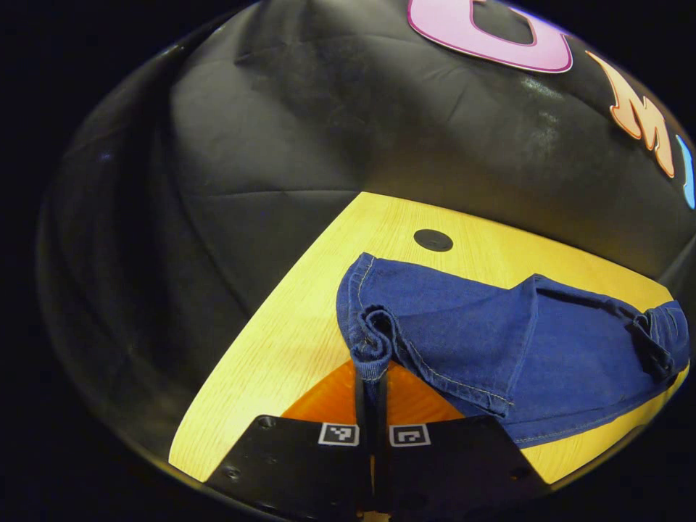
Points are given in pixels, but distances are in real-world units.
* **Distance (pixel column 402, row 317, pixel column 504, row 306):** 4.3 inches
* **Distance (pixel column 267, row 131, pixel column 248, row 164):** 3.2 inches
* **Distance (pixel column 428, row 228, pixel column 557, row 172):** 10.6 inches
